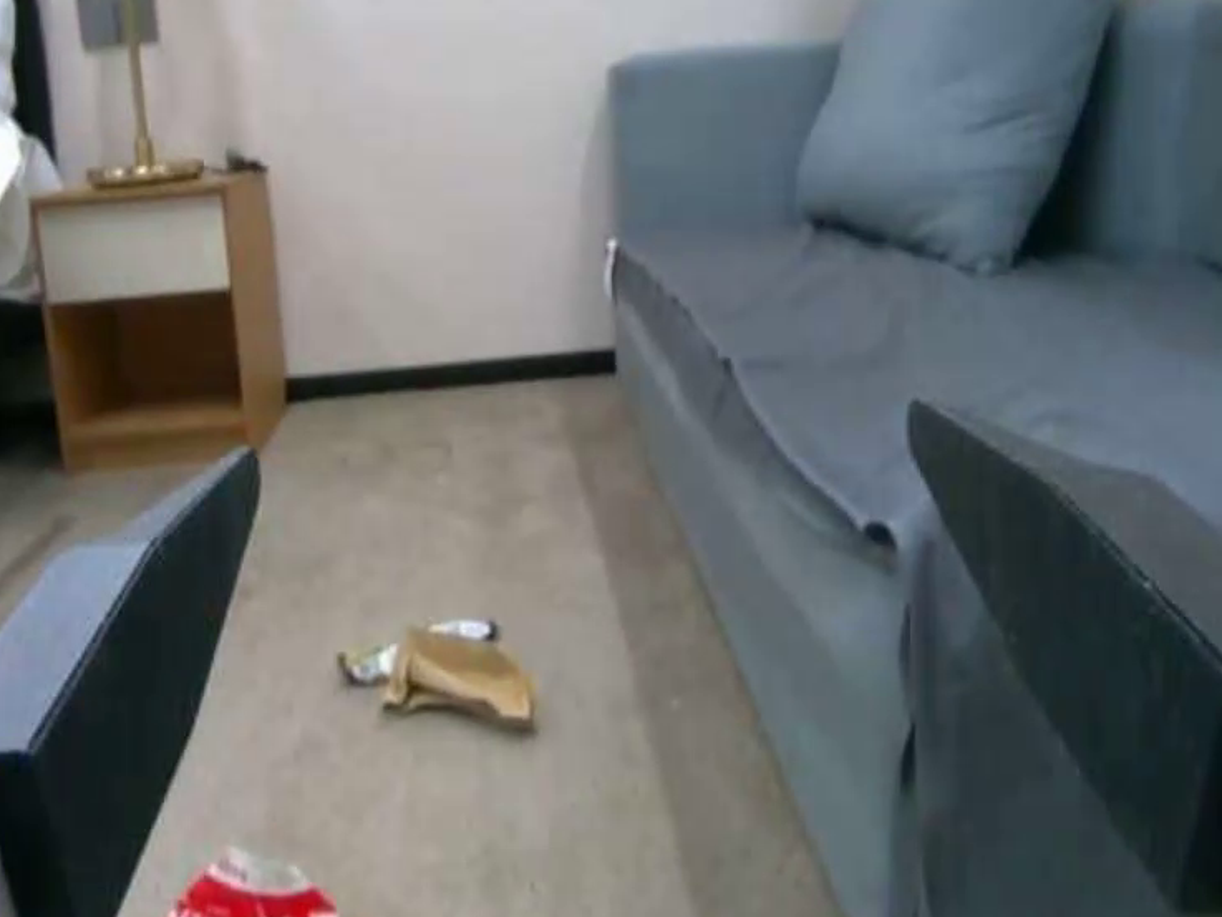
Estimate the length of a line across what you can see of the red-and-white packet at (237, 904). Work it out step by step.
Physical size ≈ 14.0 cm
Edge pixels: (176, 904), (334, 904)
Size in pixels = 334 - 176 = 158 px
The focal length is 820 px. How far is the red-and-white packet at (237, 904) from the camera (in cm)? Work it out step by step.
Depth = focal length × physical size / size in pixels = 820 × 14.0 / 158 = 72.7 cm
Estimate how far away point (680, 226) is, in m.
1.811
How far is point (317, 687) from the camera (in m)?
1.008
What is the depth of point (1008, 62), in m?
1.186
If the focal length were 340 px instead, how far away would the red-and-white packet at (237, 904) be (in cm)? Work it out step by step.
Depth = focal length × physical size / size in pixels = 340 × 14.0 / 158 = 30.1 cm
